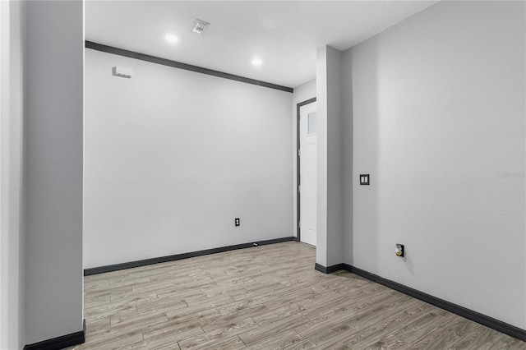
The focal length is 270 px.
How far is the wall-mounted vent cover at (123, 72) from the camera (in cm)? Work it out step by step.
Edge pixels: (111, 70), (132, 74)
Actual span ≈ 25.8 cm
Apparent span = sqrt((132 - 111)^2 + (74 - 70)^2) = 21 px
Distance = focal length * actual span / apparent span = 270 * 25.8 / 21 = 331.7 cm
